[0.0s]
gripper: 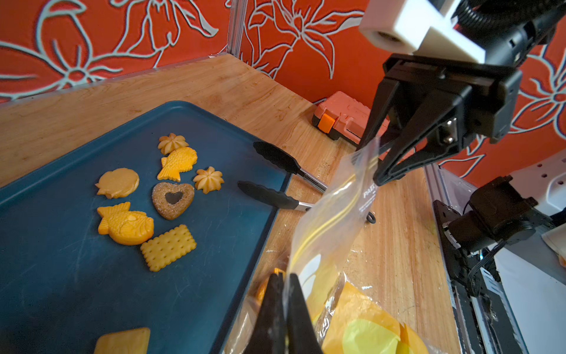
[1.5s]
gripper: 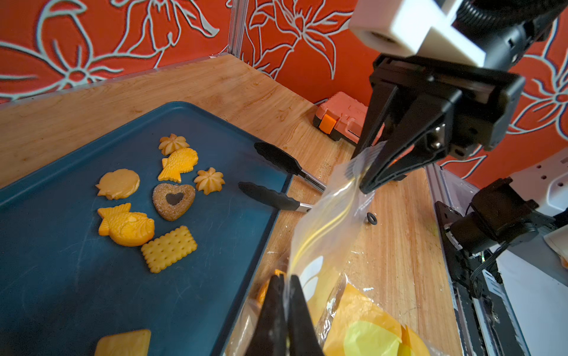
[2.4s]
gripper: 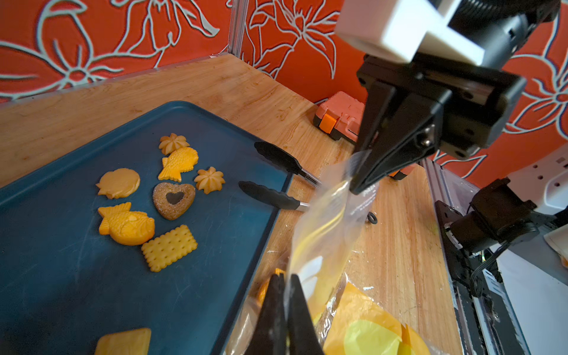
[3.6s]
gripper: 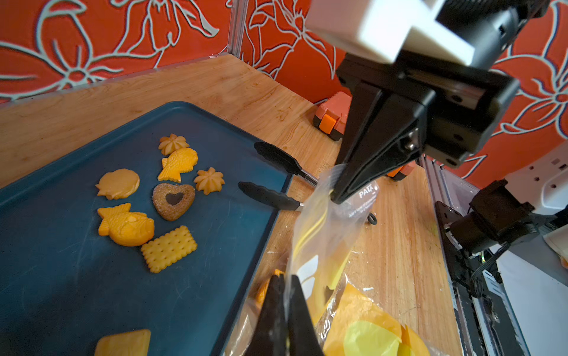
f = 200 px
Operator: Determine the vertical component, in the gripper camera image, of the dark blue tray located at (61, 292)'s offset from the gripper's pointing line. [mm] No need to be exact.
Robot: Down by 81 millimetres
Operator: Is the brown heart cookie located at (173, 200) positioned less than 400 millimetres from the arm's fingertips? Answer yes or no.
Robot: Yes
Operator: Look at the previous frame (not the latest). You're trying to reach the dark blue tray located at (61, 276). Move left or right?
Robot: Left
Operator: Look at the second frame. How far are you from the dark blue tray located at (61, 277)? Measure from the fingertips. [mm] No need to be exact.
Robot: Roughly 229 millimetres
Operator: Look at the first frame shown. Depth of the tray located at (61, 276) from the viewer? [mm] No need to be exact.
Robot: Roughly 182 millimetres
